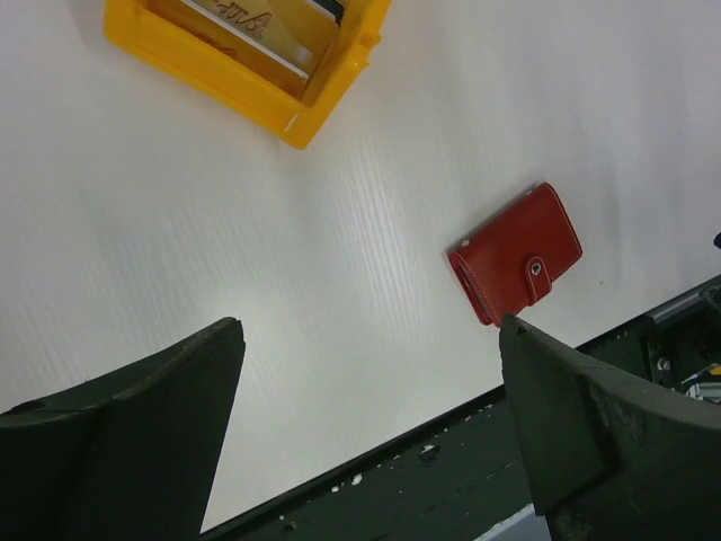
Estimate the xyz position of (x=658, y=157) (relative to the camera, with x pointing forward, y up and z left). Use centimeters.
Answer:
(41.4, 10.8, -27.8)

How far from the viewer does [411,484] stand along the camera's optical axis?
1.199 ft

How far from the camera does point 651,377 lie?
17.54 inches

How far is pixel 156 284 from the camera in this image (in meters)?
0.278

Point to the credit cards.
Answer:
(254,28)

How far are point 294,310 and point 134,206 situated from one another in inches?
4.79

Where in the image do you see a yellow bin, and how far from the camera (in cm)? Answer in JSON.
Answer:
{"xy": [225, 85], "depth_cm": 24.3}

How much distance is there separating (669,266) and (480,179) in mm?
246

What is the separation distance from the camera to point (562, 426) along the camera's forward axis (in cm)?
9.9

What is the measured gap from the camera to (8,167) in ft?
0.796

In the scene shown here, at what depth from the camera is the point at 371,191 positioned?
31.9cm

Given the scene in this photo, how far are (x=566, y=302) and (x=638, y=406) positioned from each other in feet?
1.157

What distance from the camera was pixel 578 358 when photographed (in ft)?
0.339

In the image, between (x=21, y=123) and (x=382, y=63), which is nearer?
(x=21, y=123)

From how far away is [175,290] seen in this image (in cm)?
28.2

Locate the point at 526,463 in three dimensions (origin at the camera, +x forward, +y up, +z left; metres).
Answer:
(0.122, -0.054, -0.045)

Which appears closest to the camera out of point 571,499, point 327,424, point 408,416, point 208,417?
point 571,499

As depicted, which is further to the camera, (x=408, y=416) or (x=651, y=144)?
(x=651, y=144)
